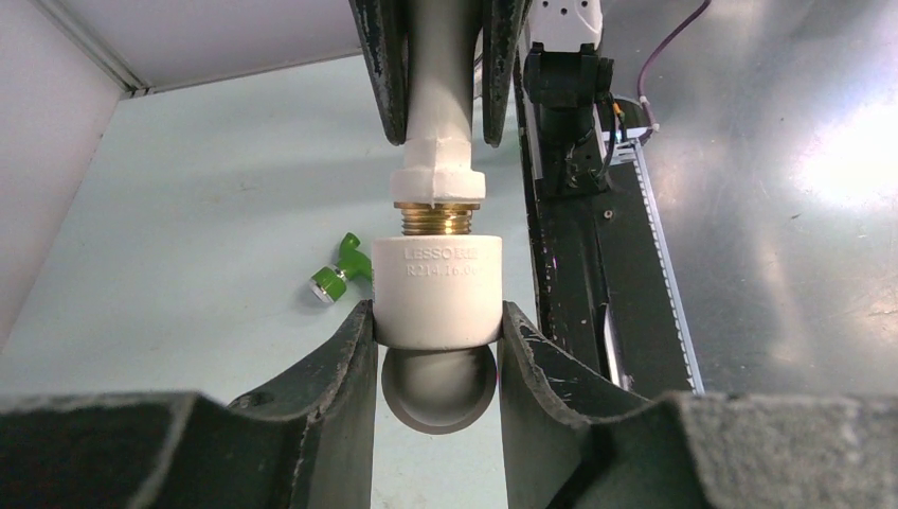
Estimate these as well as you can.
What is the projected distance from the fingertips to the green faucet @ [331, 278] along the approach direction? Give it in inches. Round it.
About 9 inches.
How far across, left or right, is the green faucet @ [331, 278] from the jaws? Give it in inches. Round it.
Left: 5 inches.
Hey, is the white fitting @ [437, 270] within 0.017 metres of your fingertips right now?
Nope.
